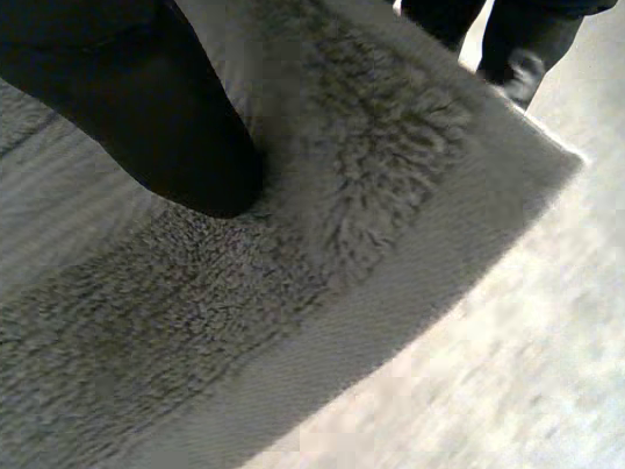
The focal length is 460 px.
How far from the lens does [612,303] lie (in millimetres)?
777

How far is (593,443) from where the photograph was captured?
688mm

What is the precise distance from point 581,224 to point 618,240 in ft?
0.284

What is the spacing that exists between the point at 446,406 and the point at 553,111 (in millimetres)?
568

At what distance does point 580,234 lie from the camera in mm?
789

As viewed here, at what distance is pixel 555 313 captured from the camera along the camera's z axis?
0.726 m

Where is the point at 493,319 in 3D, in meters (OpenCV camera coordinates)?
(0.265, 0.125, 0.679)

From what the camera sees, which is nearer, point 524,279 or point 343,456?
point 343,456

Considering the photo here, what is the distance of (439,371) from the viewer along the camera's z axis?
624mm

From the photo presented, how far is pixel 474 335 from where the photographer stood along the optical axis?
0.660 m

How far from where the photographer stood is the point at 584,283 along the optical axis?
0.765 m

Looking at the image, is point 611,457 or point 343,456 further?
point 611,457

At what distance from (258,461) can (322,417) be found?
0.091 metres

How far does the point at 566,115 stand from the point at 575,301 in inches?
13.55

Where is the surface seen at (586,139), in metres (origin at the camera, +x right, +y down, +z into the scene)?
(0.502, -0.175, 0.857)

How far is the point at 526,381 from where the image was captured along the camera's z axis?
0.673 meters

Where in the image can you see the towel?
(162, 353)
